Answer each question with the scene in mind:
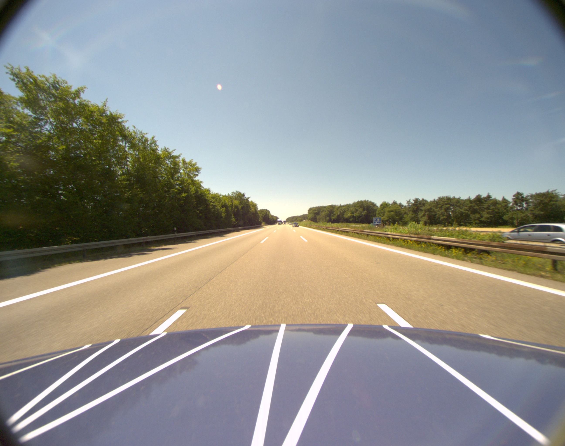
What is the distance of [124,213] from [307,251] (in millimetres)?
13577

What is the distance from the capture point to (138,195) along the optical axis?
585 inches

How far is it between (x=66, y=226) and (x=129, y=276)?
27.7 ft

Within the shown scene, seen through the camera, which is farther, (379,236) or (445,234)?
(379,236)

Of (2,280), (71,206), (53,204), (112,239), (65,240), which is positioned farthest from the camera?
(112,239)

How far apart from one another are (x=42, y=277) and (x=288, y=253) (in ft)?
30.3

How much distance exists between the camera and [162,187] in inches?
726

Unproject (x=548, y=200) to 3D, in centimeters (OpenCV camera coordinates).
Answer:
(9999, -939, 7492)

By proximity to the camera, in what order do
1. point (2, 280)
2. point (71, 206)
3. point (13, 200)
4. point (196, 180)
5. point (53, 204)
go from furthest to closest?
point (196, 180), point (71, 206), point (53, 204), point (13, 200), point (2, 280)

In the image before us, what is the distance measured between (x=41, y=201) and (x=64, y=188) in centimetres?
130

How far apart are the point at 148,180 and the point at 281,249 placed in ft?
44.3

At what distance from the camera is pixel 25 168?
9135 millimetres

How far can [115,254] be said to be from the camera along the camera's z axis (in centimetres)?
1189

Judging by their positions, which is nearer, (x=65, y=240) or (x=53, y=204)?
(x=53, y=204)

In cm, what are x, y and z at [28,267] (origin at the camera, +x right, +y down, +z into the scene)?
(-1116, 185, 867)

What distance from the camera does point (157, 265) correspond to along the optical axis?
327 inches

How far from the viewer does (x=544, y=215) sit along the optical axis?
77.5 metres

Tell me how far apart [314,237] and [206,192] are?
61.9 feet

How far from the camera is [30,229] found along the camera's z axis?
8916 mm

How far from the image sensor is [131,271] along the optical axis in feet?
24.7

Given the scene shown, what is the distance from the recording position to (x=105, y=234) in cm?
1296

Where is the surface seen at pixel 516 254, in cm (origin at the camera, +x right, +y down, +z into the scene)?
(692, 86, 588)
